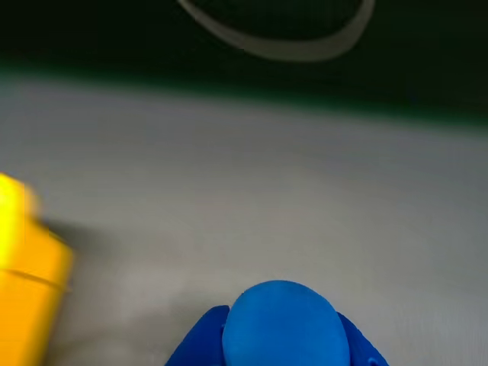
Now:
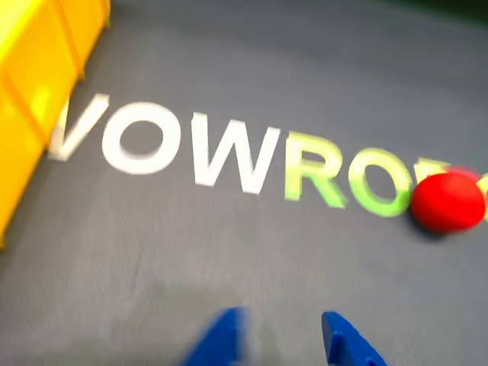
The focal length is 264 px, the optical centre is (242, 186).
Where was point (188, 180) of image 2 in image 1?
out of view
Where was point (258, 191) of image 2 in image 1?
out of view
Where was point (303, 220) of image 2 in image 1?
out of view
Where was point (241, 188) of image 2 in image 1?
out of view
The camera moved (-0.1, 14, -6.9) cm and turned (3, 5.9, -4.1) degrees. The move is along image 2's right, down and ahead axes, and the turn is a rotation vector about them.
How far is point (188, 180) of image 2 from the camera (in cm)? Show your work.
In image 1: out of view, so can't triangulate
Depth ≈ 15.4 cm
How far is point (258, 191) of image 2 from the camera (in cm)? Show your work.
In image 1: out of view, so can't triangulate
Depth ≈ 15.8 cm
